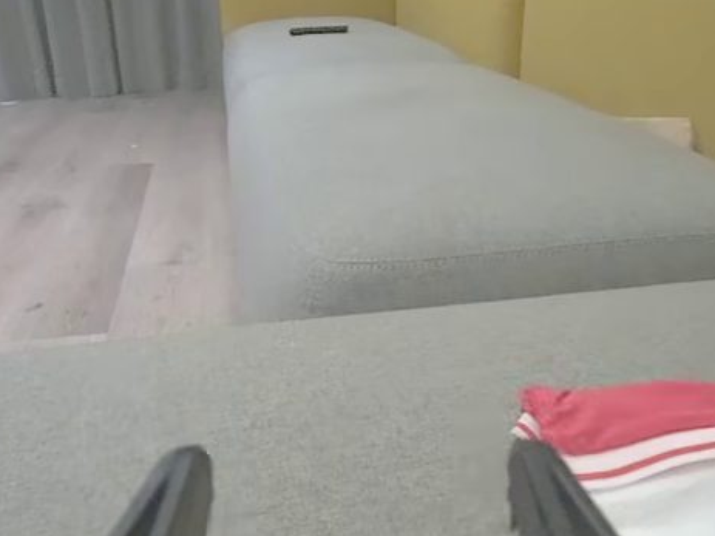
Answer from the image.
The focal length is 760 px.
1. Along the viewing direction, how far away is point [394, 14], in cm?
289.2 centimeters
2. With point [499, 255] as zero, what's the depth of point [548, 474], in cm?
-59.5 centimeters
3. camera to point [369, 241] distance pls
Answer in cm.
69.7 centimeters
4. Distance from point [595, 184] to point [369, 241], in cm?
25.1 centimeters
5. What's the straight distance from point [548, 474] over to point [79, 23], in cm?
391.3 centimeters
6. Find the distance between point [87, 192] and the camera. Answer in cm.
213.5 centimeters
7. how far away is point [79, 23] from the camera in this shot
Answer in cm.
361.8 centimeters
